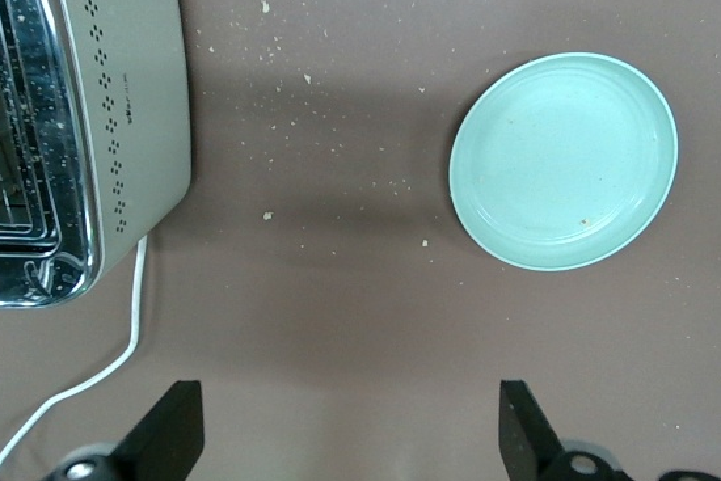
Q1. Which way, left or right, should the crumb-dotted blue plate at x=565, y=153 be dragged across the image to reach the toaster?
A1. left

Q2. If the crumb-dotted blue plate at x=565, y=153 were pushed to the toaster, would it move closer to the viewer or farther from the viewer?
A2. closer

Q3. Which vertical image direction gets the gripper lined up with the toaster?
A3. up

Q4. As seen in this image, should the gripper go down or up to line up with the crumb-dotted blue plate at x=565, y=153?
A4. up

